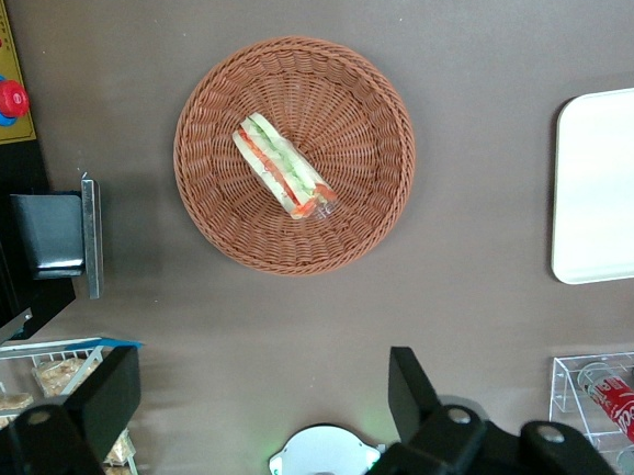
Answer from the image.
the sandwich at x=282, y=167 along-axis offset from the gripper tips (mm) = 326
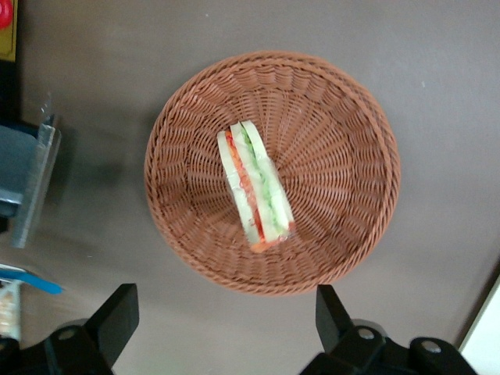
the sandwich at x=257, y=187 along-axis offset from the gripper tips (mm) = 153
